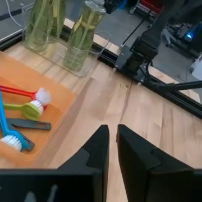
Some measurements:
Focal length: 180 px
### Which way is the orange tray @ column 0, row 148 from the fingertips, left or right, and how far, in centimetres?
17.5 centimetres left.

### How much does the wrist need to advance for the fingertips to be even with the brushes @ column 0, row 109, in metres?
0.235 metres.

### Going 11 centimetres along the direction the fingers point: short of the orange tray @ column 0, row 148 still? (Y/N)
Y.

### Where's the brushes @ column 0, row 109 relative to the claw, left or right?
Left.

